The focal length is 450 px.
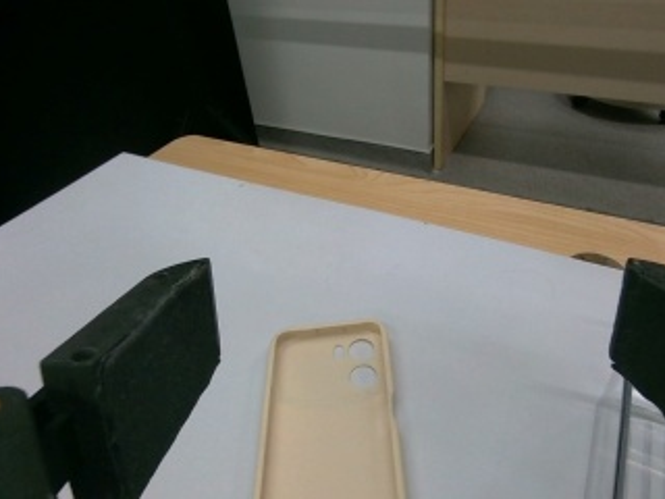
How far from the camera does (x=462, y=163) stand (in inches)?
64.78

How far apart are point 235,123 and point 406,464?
147.8cm

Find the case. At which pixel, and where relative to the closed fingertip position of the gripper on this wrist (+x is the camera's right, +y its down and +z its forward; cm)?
(333, 423), offset (-1.8, 9.9, 16.3)

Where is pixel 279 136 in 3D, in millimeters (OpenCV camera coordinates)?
(-214, -470, 1899)

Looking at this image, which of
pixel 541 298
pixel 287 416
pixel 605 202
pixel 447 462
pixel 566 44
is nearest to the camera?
pixel 447 462

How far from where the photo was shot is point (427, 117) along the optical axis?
58.71 inches

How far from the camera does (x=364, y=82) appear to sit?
60.16 inches

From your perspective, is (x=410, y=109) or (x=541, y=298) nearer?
(x=541, y=298)

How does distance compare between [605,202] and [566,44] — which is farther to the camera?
[605,202]

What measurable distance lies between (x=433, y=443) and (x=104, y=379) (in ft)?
0.756

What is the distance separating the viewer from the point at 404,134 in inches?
62.37

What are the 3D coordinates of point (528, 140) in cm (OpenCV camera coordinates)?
(76.8, -42.7, 169.8)

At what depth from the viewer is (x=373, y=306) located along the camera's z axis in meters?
0.340

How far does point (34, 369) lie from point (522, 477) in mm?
334

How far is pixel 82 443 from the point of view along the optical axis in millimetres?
65

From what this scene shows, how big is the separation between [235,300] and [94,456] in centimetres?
30.4

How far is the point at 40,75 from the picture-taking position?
1.153 m

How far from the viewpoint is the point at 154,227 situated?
0.458 m
